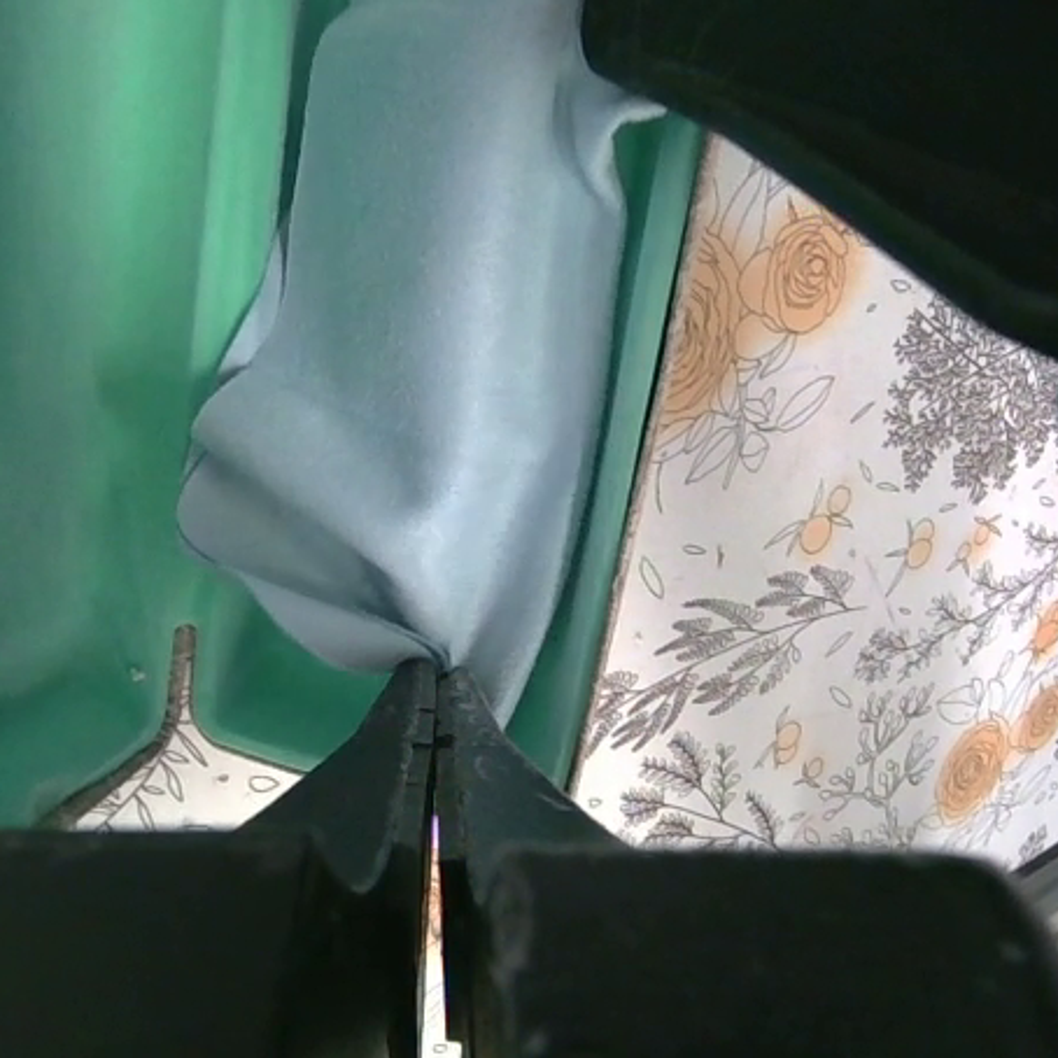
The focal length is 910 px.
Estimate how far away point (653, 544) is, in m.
0.21
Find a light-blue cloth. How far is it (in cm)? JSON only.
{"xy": [397, 432], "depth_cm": 13.1}
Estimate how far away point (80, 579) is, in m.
0.14
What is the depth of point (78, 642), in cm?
14.3
